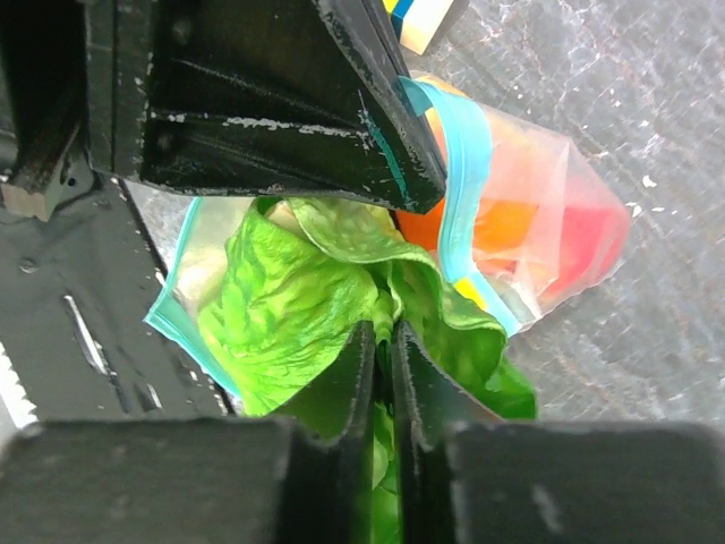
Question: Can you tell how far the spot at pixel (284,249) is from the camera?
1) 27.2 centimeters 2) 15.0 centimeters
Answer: 2

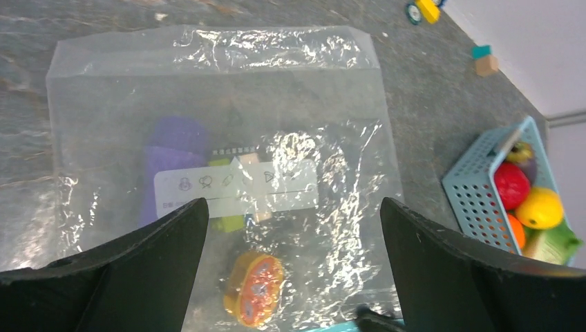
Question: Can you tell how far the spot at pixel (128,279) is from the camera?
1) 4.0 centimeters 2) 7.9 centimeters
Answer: 2

